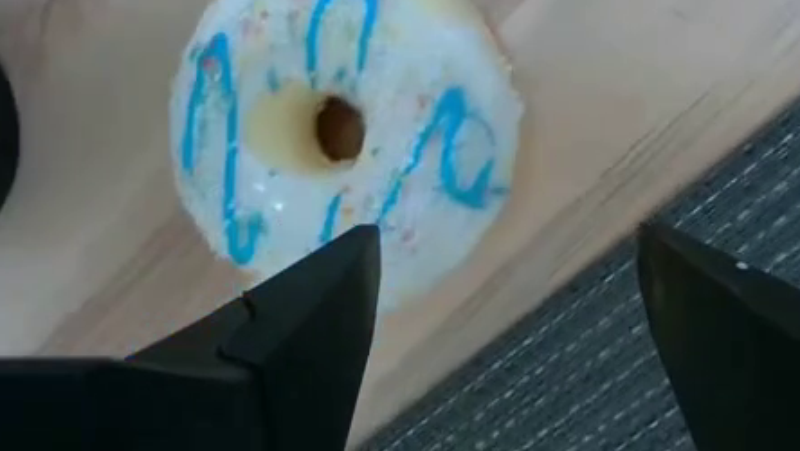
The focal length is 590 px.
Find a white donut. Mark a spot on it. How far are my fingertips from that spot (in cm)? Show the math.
Where the fingertips would meet: pixel (514, 255), depth ≈ 11.0 cm
White donut: pixel (337, 29), depth ≈ 12.3 cm
Forward = object depth - fingertip depth = 12.3 - 11.0 = 1.3 cm
Right of the fingertips ≈ -3.6 cm
Down from the fingertips ≈ -4.5 cm
Distance = √(forward² + right² + down²) = √(1.3² + (-3.6)² + (-4.5)²) = 5.9 cm
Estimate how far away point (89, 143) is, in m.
0.173
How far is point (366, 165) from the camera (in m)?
0.128
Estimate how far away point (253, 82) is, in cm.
12.9
